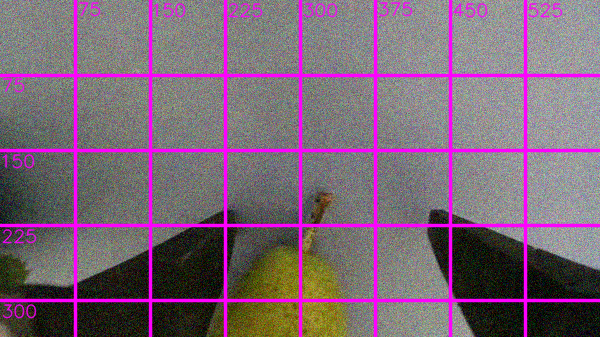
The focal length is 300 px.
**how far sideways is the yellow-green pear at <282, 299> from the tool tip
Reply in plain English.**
Best guess: 1.6cm left.

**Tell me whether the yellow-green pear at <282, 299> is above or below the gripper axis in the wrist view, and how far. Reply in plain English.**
1.7cm down relative to the gripper axis.

